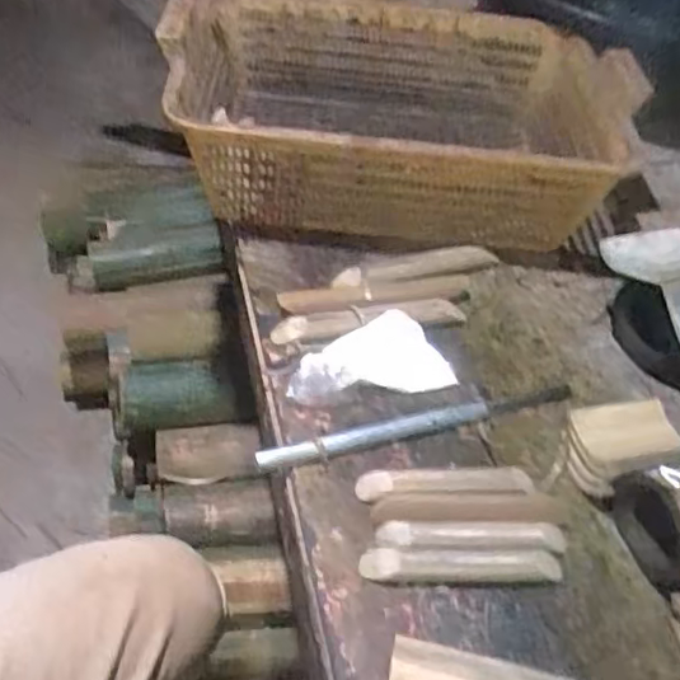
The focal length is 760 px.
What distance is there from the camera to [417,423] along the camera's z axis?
0.522m

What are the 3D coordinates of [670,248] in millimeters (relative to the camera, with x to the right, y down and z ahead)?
(254, -70, 592)

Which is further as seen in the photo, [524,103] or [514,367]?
[524,103]

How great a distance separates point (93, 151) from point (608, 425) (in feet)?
4.325

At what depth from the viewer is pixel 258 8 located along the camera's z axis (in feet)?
2.535

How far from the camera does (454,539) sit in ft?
1.495

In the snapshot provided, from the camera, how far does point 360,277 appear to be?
1.970ft

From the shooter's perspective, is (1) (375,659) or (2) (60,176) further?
(2) (60,176)

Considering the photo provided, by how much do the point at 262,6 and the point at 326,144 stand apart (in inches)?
11.09

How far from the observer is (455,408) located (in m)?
0.536

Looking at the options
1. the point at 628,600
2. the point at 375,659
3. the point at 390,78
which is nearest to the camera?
the point at 375,659

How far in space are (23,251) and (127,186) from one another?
319mm

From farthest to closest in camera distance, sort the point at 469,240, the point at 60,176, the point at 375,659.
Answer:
the point at 60,176 > the point at 469,240 > the point at 375,659

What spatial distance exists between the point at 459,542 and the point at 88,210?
1326 millimetres

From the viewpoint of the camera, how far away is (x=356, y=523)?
0.460 metres

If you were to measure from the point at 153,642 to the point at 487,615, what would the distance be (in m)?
0.216

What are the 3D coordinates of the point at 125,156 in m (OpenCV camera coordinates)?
(-0.416, -0.354, 1.479)

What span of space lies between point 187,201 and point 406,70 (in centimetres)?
72.5

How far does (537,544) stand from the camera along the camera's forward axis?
465 millimetres

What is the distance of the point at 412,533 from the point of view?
0.454 metres

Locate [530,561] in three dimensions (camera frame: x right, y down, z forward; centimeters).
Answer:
(11.4, 13.2, 45.8)

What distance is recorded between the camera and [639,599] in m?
0.462

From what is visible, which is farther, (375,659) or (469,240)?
(469,240)
